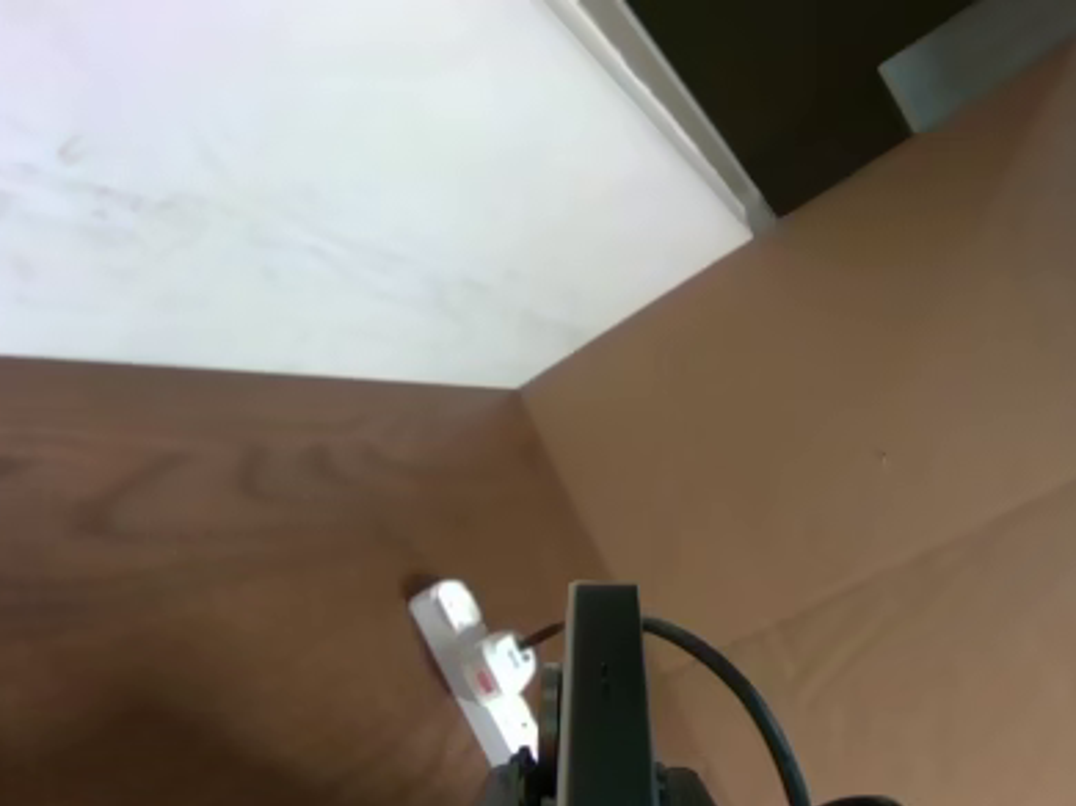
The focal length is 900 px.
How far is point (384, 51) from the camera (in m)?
0.434
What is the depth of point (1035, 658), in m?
0.981
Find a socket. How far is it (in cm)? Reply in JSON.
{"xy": [473, 655], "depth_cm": 71.9}
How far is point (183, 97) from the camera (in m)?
0.392
